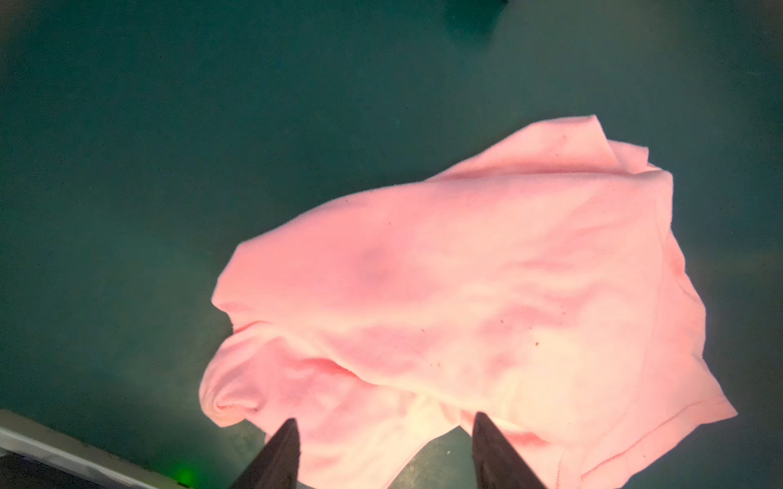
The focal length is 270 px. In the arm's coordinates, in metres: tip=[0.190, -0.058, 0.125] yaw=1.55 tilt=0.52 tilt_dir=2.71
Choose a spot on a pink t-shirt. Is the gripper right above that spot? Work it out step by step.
Pink t-shirt: pixel (466, 296)
Spot straight below the gripper: (355, 332)
Offset right in the picture ≈ 0.079 m
Offset up in the picture ≈ 0.020 m
Picture right, in the arm's axes = (cos(yaw), sin(yaw)) = (cos(1.55), sin(1.55)) = (0.021, 1.000)
Picture up, in the arm's axes = (-sin(yaw), cos(yaw)) = (-1.000, 0.021)
Move = offset right × picture right + offset up × picture up = 0.079 × (0.021, 1.000) + 0.020 × (-1.000, 0.021) = (-0.018, 0.079) m
New position = tip + move = (0.190, -0.058) + (-0.018, 0.079) = (0.172, 0.021) m
Distance to move = √((-0.018)² + 0.079²) = 0.081 m
Lined up (within 0.02 m)? 0.081 ≥ 0.02, so no
